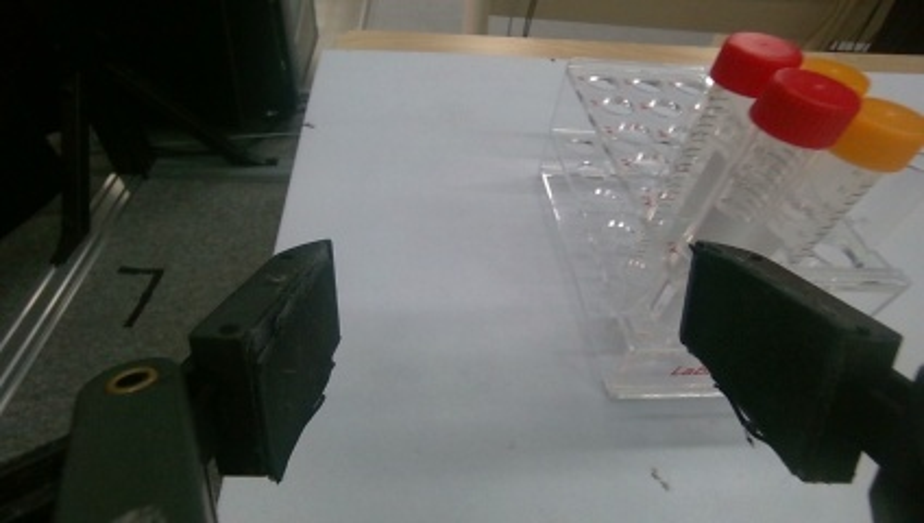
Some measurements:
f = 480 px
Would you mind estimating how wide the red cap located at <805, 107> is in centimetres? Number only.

2.2

